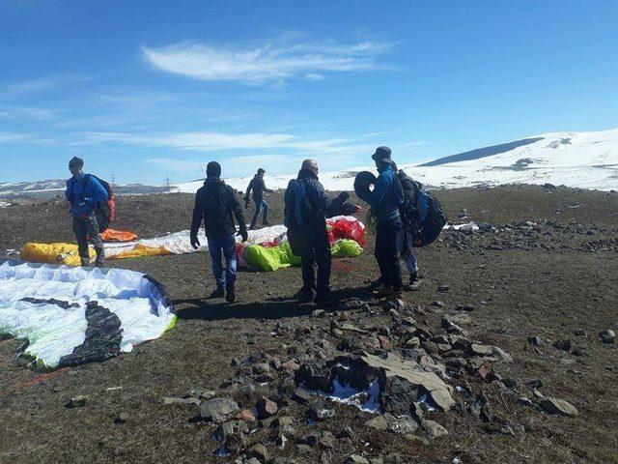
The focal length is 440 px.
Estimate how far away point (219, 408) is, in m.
3.84
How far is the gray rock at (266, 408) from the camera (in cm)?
378.3
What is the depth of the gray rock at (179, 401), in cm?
407.0
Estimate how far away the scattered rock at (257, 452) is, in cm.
324.0
